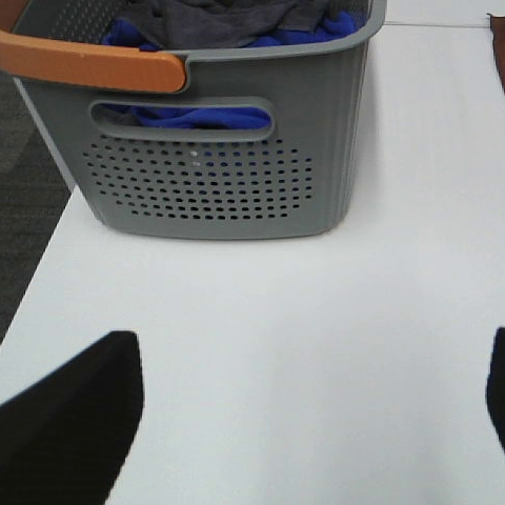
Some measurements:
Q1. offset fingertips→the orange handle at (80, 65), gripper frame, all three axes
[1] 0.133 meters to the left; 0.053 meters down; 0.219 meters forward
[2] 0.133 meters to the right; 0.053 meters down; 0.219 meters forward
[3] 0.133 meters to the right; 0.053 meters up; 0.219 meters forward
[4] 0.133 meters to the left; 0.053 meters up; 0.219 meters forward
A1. 4

